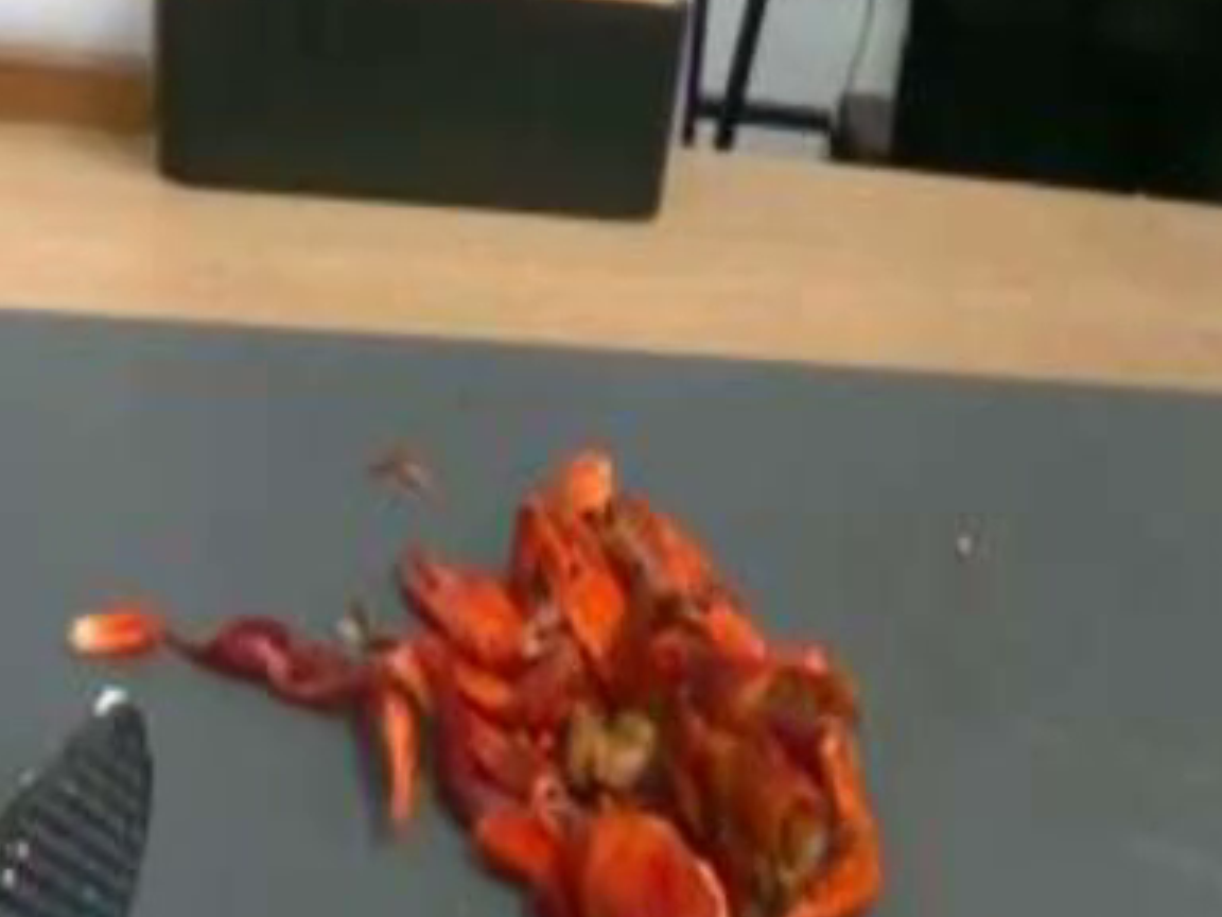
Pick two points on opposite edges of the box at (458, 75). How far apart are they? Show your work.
Actual span ≈ 22.6 cm
Endpoints: (156, 43), (675, 98)
Span in the image = sqrt((675 - 156)^2 + (98 - 43)^2) = 522 px
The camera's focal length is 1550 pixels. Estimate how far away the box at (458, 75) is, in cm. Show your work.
Distance = focal length * actual span / span in the image = 1550 * 22.6 / 522 = 67.1 cm
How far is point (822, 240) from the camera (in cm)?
74.6
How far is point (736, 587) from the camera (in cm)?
46.7
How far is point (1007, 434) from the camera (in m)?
0.59
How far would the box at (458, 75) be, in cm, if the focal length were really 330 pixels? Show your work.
Distance = focal length * actual span / span in the image = 330 * 22.6 / 522 = 14.3 cm
